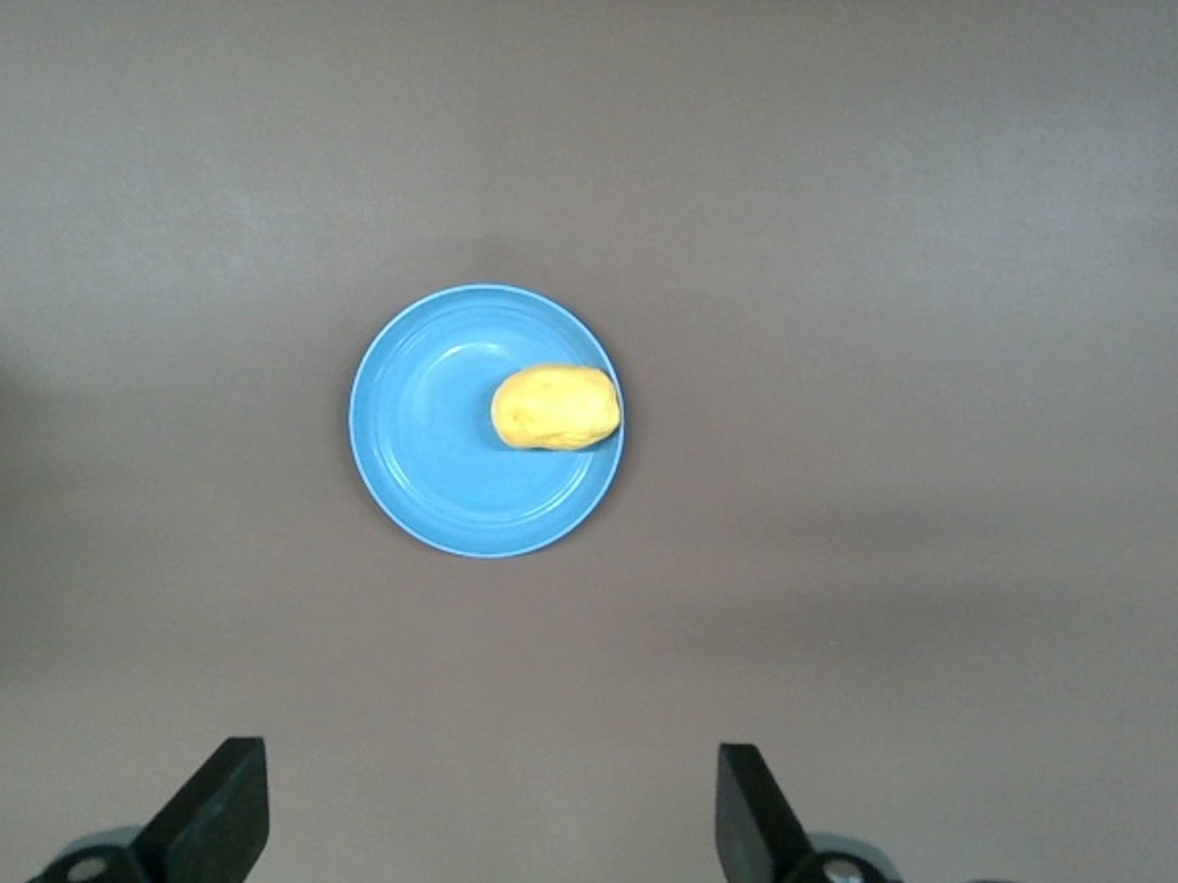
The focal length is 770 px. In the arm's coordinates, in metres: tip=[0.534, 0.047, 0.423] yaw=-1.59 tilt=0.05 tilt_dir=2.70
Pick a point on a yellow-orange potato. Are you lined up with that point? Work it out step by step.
Yellow-orange potato: at (557, 406)
Spot straight below the gripper: (541, 466)
Offset right in the picture ≈ 0.012 m
Offset up in the picture ≈ 0.048 m
Picture right, in the arm's axes = (cos(yaw), sin(yaw)) = (cos(-1.59), sin(-1.59)) = (-0.019, -1.000)
Picture up, in the arm's axes = (-sin(yaw), cos(yaw)) = (1.000, -0.019)
Move = offset right × picture right + offset up × picture up = 0.012 × (-0.019, -1.000) + 0.048 × (1.000, -0.019) = (0.048, -0.013) m
Goal = tip + move = (0.534, 0.047) + (0.048, -0.013) = (0.582, 0.034) m
Distance to move = √(0.048² + (-0.013)²) = 0.050 m
Lined up (within 0.02 m)? 0.050 ≥ 0.02, so no
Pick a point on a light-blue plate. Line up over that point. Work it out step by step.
Light-blue plate: at (436, 448)
Spot straight below the gripper: (541, 466)
Offset right in the picture ≈ -0.078 m
Offset up in the picture ≈ 0.014 m
Picture right, in the arm's axes = (cos(yaw), sin(yaw)) = (cos(-1.59), sin(-1.59)) = (-0.019, -1.000)
Picture up, in the arm's axes = (-sin(yaw), cos(yaw)) = (1.000, -0.019)
Move = offset right × picture right + offset up × picture up = -0.078 × (-0.019, -1.000) + 0.014 × (1.000, -0.019) = (0.015, 0.078) m
Goal = tip + move = (0.534, 0.047) + (0.015, 0.078) = (0.549, 0.125) m
Distance to move = √(0.015² + 0.078²) = 0.079 m
Lined up to begin with (within 0.02 m)? 0.079 ≥ 0.02, so no
